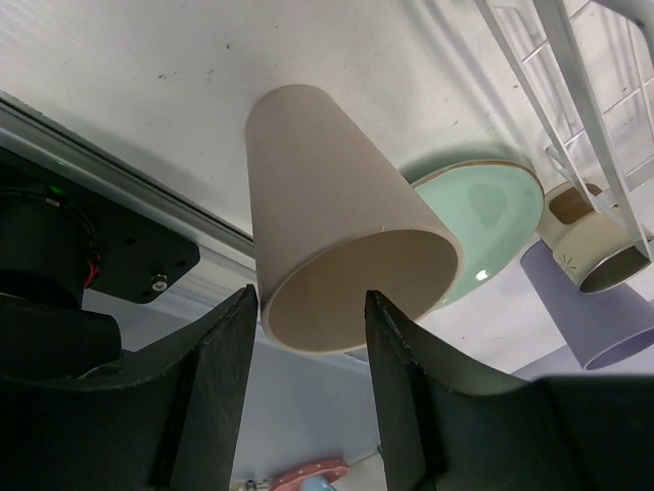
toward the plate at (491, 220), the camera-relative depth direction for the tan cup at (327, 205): farther
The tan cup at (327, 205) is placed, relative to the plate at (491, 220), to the left in this shot.
